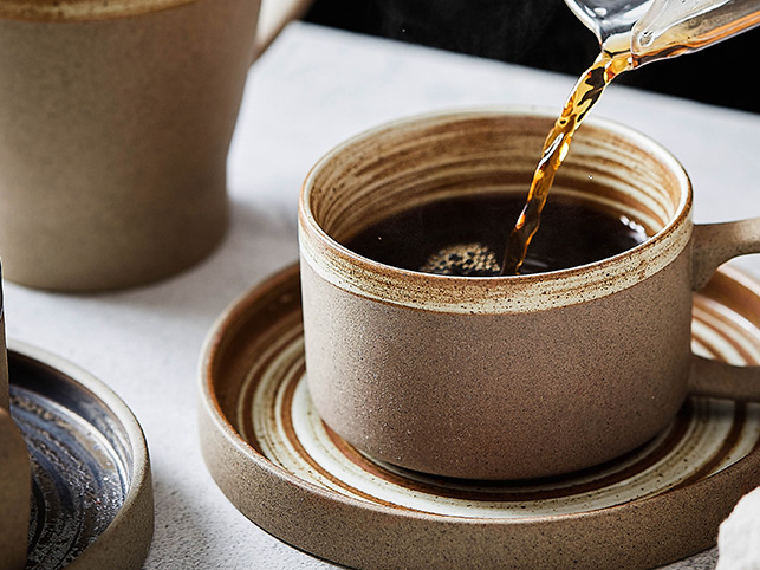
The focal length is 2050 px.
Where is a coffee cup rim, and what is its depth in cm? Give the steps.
Location: (493, 286)
Endpoints: (301, 244), (692, 233)
Span in pixels = √((692 − 301)² + (244 − 233)²) = 391 px
True span ≈ 8.6 cm
Depth = focal length × true span / span in pixels = 2050 × 8.6 / 391 = 45.1 cm
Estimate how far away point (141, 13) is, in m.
0.53
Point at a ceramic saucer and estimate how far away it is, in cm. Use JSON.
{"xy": [492, 517], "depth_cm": 46.2}
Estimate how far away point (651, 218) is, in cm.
50.4
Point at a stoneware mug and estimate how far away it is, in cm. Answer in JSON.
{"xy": [523, 325], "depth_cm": 44.7}
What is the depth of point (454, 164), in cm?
52.5
